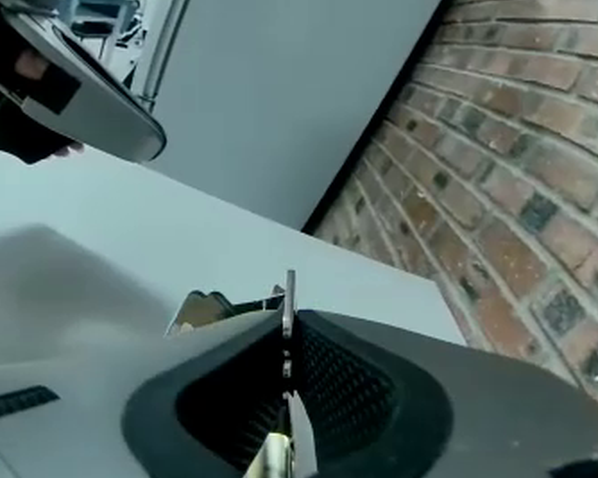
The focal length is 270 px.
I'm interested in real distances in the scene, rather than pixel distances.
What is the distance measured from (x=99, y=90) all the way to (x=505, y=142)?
45.6cm

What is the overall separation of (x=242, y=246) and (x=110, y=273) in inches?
4.78

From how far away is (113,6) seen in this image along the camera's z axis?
116.6cm

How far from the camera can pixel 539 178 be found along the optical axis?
26.2 cm

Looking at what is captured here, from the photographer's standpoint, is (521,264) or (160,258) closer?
(160,258)

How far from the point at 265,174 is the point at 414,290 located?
0.468 meters

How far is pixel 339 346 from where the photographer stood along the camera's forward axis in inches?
3.47

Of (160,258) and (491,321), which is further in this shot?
(491,321)

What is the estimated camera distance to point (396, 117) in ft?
2.030

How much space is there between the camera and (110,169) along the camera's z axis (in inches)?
9.58

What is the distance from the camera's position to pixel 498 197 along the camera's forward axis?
1.037 ft

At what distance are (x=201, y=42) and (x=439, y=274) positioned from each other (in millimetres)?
628

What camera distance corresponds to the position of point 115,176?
241 millimetres

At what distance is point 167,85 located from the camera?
0.503 m

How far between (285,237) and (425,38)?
0.697 metres

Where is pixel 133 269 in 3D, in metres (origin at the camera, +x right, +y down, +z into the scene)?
(-0.125, 0.027, 0.191)

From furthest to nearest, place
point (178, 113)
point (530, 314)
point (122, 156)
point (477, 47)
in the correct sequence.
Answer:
point (178, 113) → point (477, 47) → point (530, 314) → point (122, 156)

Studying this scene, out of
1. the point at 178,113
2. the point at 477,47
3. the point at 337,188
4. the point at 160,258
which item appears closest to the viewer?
the point at 160,258

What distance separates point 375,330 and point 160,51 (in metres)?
0.640

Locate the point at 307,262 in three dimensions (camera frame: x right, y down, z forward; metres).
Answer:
(0.008, 0.025, 0.293)

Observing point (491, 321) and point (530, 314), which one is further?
point (491, 321)

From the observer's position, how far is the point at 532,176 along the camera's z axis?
0.271m

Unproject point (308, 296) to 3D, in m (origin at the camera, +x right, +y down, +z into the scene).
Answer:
(0.009, 0.054, 0.260)
